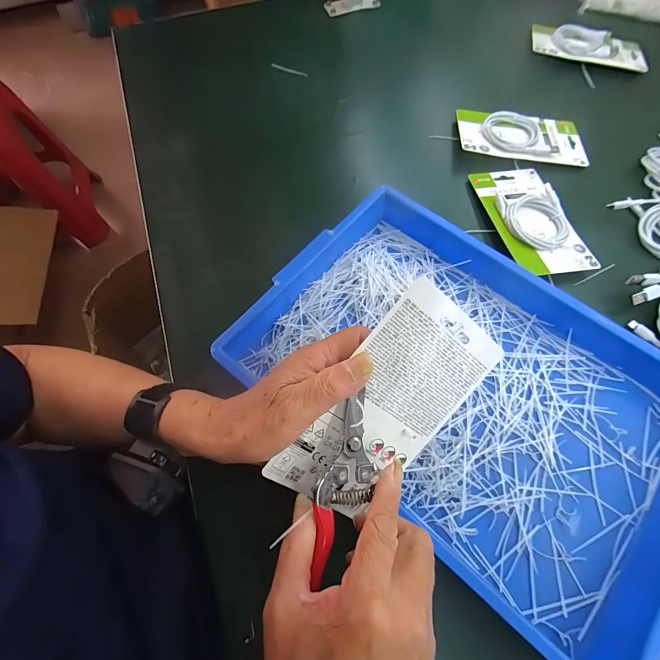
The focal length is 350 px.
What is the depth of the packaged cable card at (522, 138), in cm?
48.5
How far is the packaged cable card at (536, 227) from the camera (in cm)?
43.8
